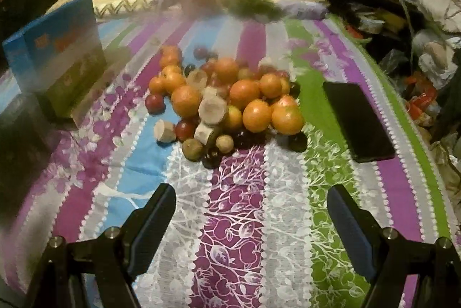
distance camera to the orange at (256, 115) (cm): 26.2
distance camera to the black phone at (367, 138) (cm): 27.9
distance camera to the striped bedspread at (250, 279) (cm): 16.5
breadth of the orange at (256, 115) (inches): 1.4
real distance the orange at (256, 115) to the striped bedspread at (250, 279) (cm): 18.1
